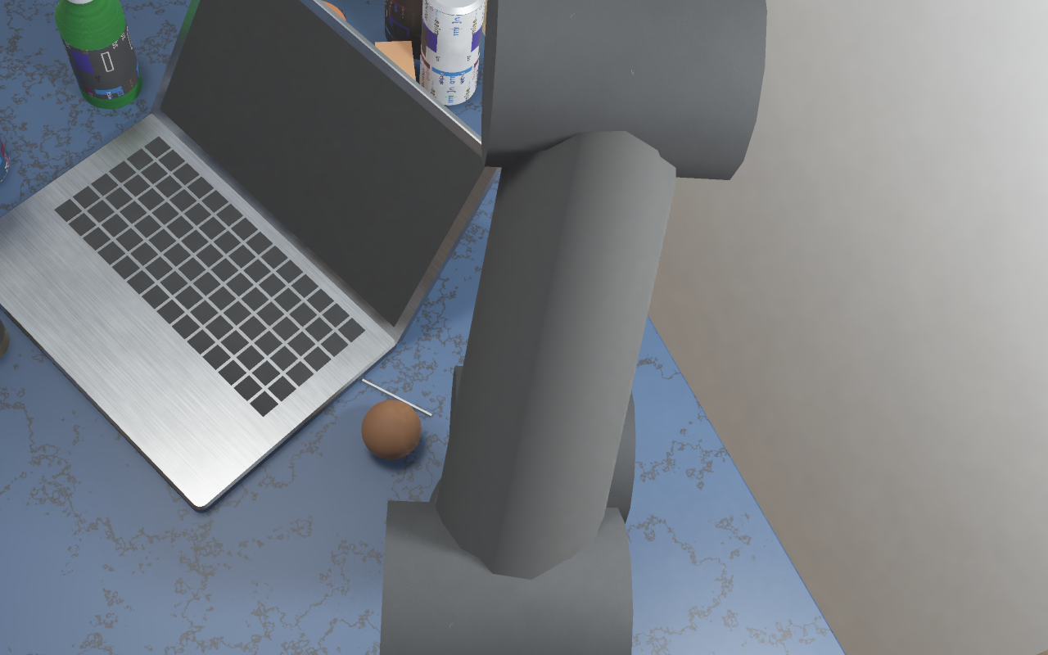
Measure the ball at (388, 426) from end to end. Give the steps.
Real size: about 4.6 cm
Endpoints: (370, 408), (412, 450)
Size in pixels = sqrt((412 - 370)^2 + (450 - 408)^2) = 59 px
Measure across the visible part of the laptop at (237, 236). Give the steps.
Real size: about 35.8 cm
Endpoints: (91, 403), (392, 61)
Size in pixels = sqrt((392 - 91)^2 + (403 - 61)^2) = 456 px
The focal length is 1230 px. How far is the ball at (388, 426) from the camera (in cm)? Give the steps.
Depth = focal length * real size / size in pixels = 1230 * 4.6 / 59 = 95.9 cm
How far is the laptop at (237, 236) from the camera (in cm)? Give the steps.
Depth = focal length * real size / size in pixels = 1230 * 35.8 / 456 = 96.6 cm
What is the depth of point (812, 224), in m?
1.311
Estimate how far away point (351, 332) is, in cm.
102.0
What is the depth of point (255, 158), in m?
1.045
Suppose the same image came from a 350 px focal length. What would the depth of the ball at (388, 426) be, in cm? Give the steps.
Depth = focal length * real size / size in pixels = 350 * 4.6 / 59 = 27.3 cm
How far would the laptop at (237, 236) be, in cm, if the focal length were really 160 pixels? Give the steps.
Depth = focal length * real size / size in pixels = 160 * 35.8 / 456 = 12.6 cm
